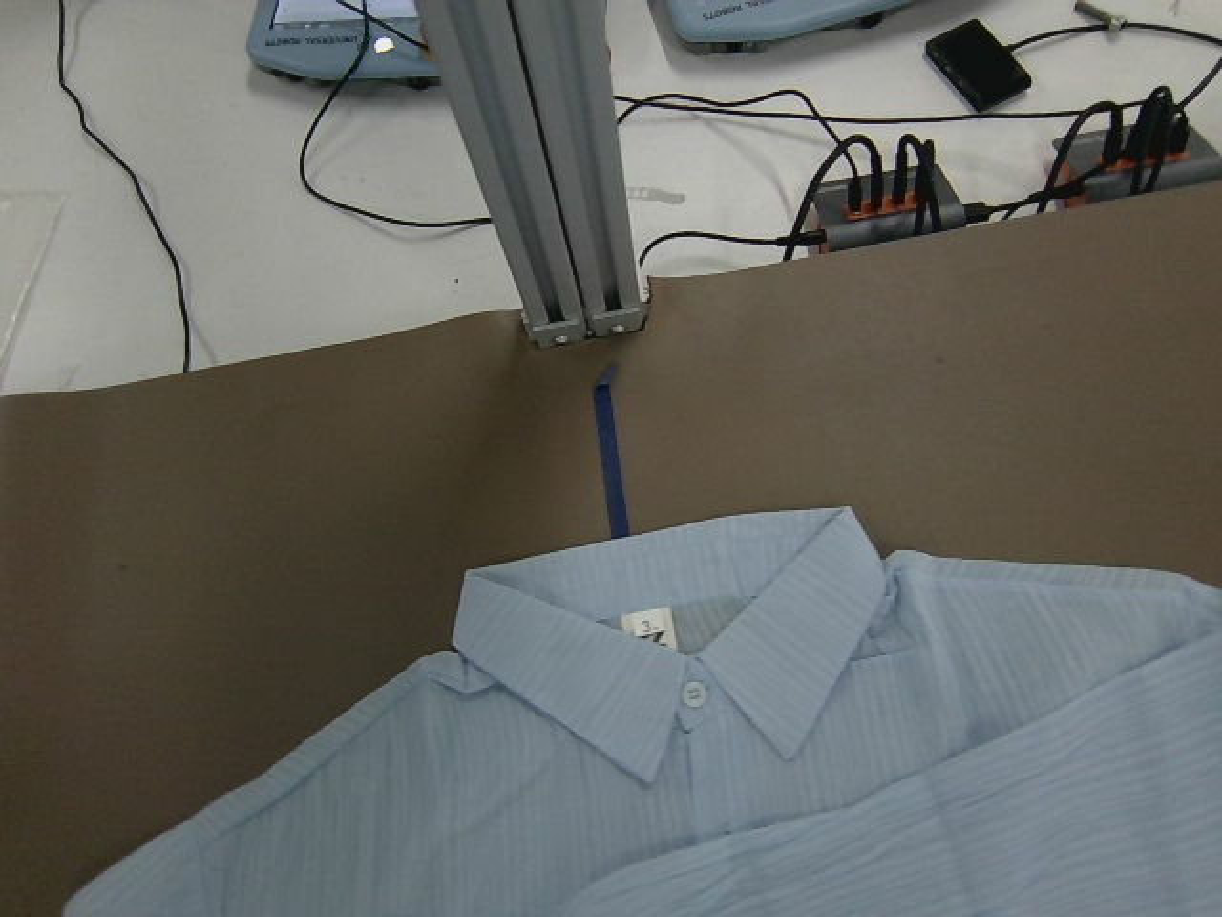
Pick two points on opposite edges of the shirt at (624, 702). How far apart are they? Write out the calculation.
Actual span ~ 15.6 cm
Opposite edges: (570, 551), (677, 849)
Apparent span = sqrt((677 - 570)**2 + (849 - 551)**2) = 317 px
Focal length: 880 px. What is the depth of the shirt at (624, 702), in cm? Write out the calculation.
Depth = focal length * actual span / apparent span = 880 * 15.6 / 317 = 43.3 cm
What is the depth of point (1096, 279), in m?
0.499
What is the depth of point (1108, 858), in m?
0.400
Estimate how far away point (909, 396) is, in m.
0.486
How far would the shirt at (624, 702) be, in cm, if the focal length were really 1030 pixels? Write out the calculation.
Depth = focal length * actual span / apparent span = 1030 * 15.6 / 317 = 50.7 cm
